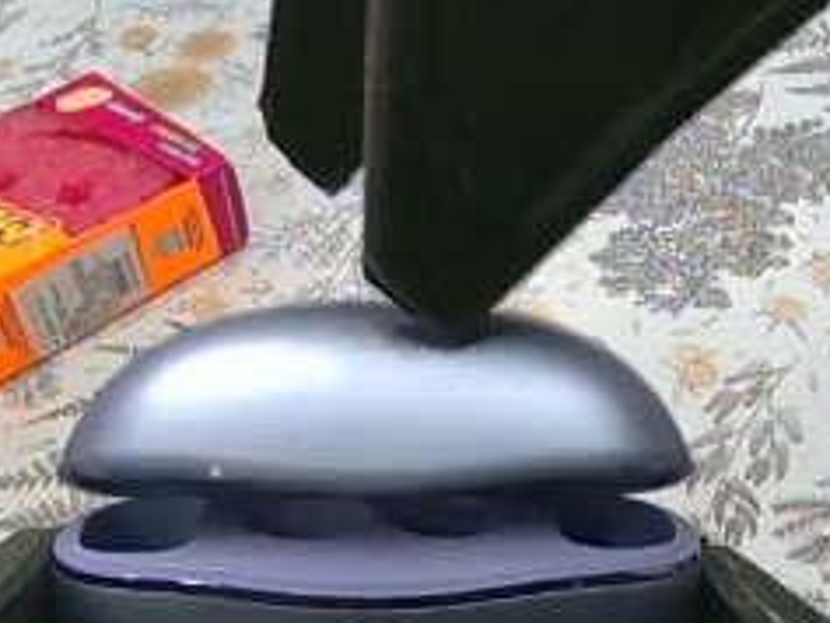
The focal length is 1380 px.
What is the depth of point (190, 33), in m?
0.69
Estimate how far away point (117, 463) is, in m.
0.13
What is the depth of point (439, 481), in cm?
13.0
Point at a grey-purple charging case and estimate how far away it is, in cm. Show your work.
Pixel: (376, 600)
Endpoints: (57, 568), (698, 568)
Span in pixels = 698 - 57 = 641 px
True span ≈ 6.0 cm
Distance = focal length · true span / span in pixels = 1380 · 6.0 / 641 = 12.9 cm
